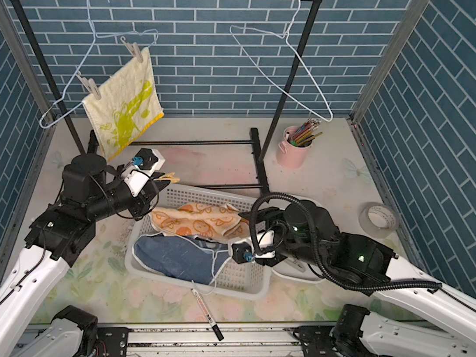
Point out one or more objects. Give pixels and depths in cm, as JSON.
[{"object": "clear tape roll", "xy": [380, 221], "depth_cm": 96.5}]
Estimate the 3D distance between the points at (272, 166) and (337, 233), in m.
0.565
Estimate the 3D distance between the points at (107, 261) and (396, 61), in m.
1.089
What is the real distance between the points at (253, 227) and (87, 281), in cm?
54.7
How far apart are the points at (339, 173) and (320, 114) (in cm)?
42.9
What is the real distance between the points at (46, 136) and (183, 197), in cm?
63.7
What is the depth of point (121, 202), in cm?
59.7
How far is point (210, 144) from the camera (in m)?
1.121
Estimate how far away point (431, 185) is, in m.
0.890
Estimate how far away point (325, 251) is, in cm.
52.6
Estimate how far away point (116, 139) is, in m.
0.884
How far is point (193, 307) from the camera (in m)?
0.808
